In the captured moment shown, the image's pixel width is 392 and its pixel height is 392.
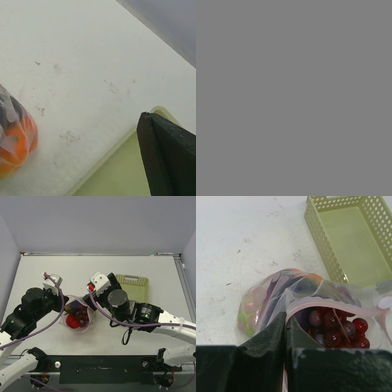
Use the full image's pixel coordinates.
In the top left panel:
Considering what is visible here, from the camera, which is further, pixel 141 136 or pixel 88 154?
pixel 88 154

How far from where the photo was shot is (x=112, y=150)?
1.795 ft

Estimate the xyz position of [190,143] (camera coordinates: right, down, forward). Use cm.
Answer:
(3.0, 1.4, 10.1)

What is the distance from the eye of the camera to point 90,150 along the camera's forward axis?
1.751ft

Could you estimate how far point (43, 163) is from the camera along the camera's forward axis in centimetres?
48.9

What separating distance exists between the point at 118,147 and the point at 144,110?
0.108 meters

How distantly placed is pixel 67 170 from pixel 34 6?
1.120ft

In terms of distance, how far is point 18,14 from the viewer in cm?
58.7

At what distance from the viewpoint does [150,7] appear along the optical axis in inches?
28.85

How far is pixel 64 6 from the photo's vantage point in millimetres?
646

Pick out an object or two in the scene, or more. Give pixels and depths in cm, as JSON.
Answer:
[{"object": "orange", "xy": [17, 141], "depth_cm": 37.2}]

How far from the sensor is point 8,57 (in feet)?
1.767

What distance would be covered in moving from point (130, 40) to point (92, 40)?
9.8 centimetres

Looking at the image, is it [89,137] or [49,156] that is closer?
[49,156]

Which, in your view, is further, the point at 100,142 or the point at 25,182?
the point at 100,142

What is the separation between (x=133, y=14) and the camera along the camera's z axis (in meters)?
0.727

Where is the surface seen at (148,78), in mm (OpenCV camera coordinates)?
(107, -43, 659)

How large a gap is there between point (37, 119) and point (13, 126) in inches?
6.06
